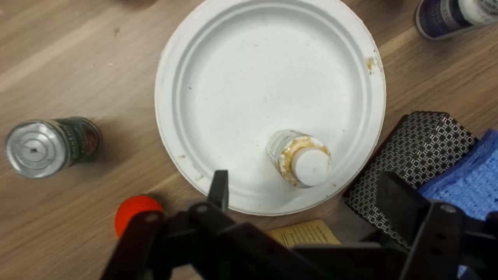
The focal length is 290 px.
The real-world width of the can @ (49,144) is close to 0.04 metres.
A string stretched from the white bottle @ (298,152) to the can @ (49,144) would measure 0.19 metres.
